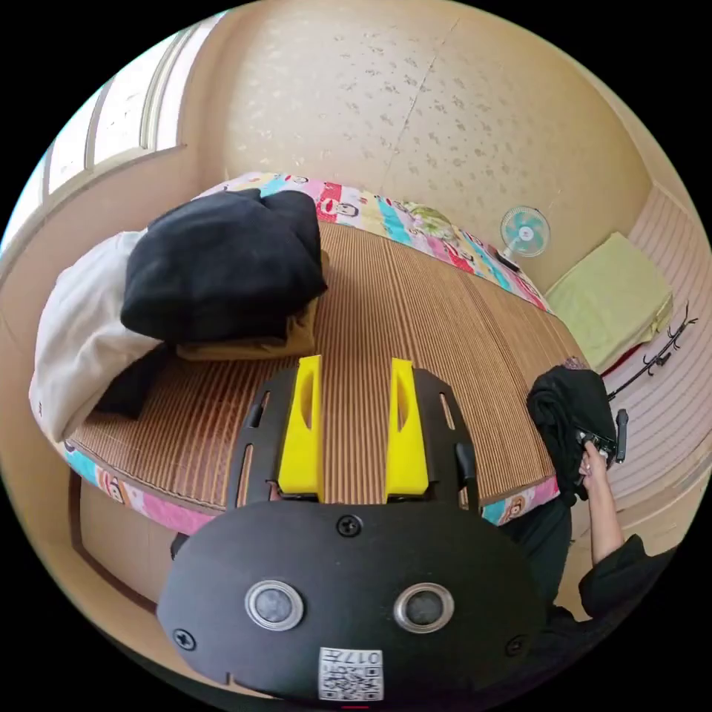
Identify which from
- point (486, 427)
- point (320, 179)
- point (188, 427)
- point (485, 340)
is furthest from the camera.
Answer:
point (320, 179)

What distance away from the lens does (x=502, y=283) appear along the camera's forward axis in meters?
0.925

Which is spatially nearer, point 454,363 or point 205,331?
point 205,331

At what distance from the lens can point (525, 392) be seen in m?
0.474

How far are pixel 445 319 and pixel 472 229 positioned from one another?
1.346m

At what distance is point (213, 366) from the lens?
28.8 centimetres

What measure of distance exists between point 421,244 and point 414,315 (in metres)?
0.555

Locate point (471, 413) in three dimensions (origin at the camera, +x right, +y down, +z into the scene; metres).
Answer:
(0.223, 0.099, 0.375)

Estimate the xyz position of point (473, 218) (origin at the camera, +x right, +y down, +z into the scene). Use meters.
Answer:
(0.861, -1.091, 1.210)

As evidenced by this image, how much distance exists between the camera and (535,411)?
0.409 m

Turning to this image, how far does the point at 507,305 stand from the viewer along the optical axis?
30.15 inches

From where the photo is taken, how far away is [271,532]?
0.042 metres

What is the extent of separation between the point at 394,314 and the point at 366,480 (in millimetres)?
355

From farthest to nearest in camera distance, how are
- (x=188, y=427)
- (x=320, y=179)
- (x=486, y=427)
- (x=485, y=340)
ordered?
(x=320, y=179) > (x=485, y=340) > (x=486, y=427) > (x=188, y=427)

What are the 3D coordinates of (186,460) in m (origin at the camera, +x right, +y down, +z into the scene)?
(-0.225, 0.127, 0.198)

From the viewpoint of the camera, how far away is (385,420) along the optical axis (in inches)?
12.45

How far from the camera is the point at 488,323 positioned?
0.608m

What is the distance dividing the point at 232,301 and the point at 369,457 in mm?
277

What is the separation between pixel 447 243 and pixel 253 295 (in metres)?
1.132

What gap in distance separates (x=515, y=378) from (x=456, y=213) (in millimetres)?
1374

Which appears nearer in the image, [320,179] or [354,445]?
[354,445]

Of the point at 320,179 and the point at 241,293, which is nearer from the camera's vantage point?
the point at 241,293

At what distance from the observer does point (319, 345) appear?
14.09 inches
